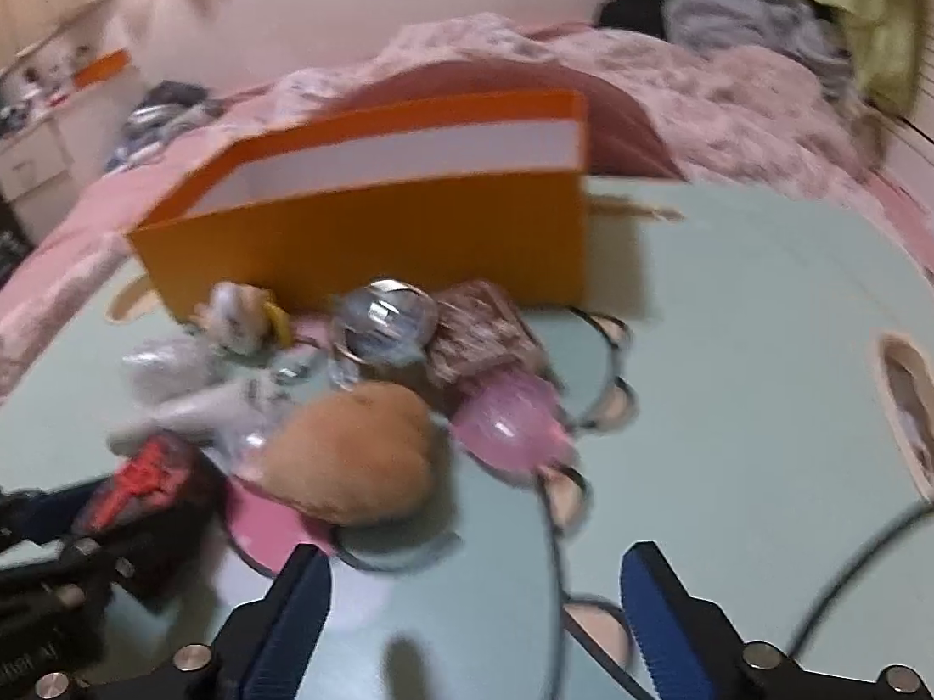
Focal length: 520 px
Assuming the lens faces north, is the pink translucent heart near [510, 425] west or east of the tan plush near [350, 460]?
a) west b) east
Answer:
b
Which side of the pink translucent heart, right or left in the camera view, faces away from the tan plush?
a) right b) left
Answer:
a
